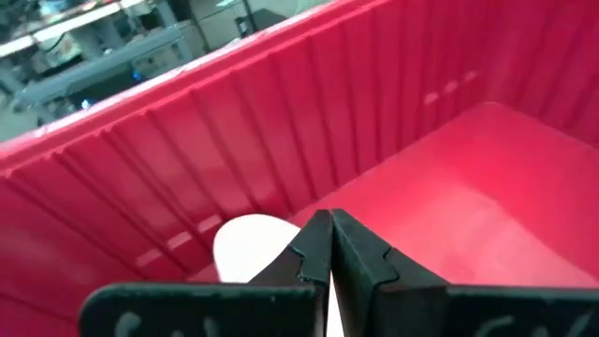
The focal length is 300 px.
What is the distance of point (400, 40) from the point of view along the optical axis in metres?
0.299

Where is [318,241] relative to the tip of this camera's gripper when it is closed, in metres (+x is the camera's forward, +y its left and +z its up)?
(-0.032, 0.006, 0.001)

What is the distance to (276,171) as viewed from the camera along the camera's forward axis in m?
0.317

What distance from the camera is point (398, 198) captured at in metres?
0.348

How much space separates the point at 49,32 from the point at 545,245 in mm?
2831

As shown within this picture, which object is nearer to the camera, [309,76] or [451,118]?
[309,76]

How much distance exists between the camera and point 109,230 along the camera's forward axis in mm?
260

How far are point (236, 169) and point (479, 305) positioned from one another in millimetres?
270

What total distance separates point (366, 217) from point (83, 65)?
2.707 meters

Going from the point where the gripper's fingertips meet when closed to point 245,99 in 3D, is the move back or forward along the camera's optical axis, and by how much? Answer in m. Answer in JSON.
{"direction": "forward", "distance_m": 0.143}

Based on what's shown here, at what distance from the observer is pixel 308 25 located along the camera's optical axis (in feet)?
0.787

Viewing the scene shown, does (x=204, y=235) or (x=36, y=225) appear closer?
(x=36, y=225)

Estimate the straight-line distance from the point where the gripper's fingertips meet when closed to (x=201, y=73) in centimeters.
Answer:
17.0

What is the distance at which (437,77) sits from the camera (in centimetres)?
35.5

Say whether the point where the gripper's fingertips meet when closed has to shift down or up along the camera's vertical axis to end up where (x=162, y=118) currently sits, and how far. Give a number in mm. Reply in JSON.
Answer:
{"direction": "up", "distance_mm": 59}

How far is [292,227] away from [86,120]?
0.199 m

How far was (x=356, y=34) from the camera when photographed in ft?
0.872

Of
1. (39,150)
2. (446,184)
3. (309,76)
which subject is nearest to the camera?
(39,150)

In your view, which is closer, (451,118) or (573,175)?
(573,175)

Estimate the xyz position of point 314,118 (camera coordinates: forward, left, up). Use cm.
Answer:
(30.0, -1.3, 5.2)

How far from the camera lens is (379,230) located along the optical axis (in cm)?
32.6

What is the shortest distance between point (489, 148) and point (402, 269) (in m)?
0.372

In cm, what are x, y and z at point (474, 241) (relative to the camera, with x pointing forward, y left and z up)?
(29.7, -17.1, -6.9)

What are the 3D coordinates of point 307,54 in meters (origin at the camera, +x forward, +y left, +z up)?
(0.256, -0.004, 0.099)

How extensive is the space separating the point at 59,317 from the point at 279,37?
0.904 feet

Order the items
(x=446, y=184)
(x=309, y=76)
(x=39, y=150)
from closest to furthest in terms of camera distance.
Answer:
(x=39, y=150)
(x=309, y=76)
(x=446, y=184)

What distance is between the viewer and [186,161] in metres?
0.260
